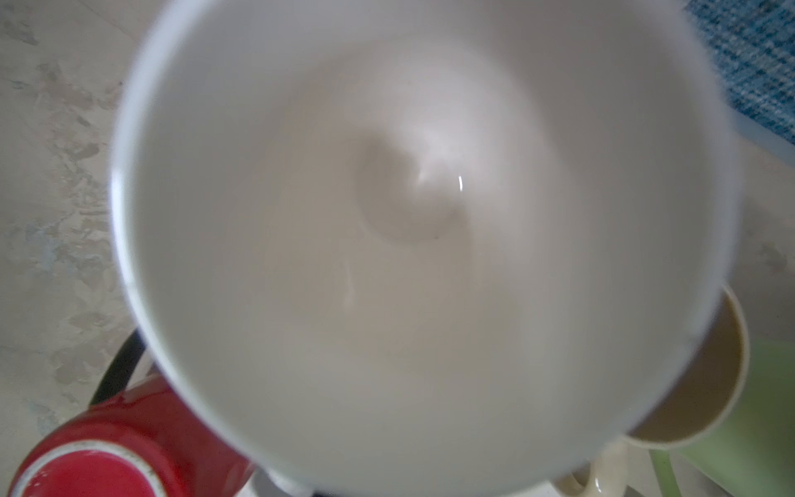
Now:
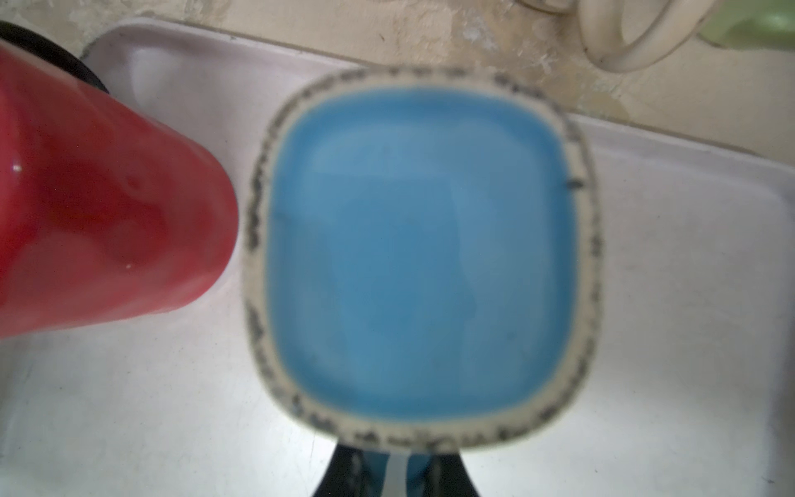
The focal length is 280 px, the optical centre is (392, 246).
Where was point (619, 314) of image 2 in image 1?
out of view
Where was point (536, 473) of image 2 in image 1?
out of view
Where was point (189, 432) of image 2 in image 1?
out of view
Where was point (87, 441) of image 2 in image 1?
out of view
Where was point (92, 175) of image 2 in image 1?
out of view
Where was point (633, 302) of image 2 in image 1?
out of view
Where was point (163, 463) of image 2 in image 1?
out of view
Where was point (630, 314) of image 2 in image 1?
out of view
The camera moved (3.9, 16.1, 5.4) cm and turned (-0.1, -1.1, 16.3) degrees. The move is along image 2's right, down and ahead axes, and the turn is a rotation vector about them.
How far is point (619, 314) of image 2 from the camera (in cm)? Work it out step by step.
Match in image 1: out of view, so can't triangulate
Depth by eye ≈ 14.0 cm
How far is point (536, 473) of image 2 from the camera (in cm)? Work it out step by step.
Match in image 1: out of view, so can't triangulate
Depth by eye ≈ 13.7 cm
